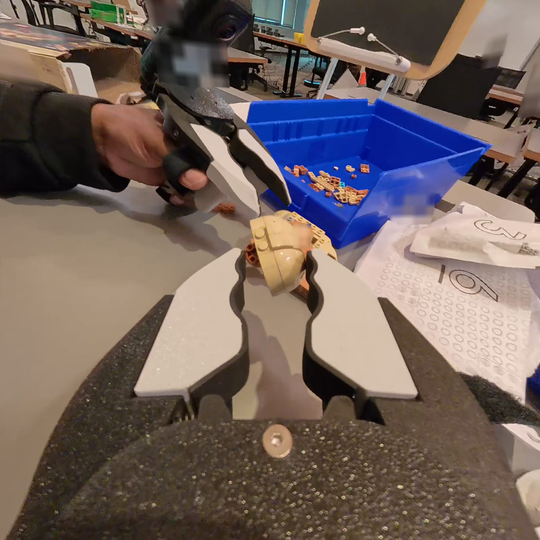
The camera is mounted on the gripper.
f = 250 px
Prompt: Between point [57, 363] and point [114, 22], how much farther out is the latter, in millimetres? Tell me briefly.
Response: The gap is 2734 millimetres.

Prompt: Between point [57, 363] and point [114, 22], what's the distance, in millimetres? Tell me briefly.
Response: They're about 4313 millimetres apart.

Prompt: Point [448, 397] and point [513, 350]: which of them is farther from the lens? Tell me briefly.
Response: Point [513, 350] is farther.

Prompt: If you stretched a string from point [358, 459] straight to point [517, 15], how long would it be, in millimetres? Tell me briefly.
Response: ~7553 millimetres

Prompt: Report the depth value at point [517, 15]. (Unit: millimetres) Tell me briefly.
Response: It's about 4251 millimetres away.

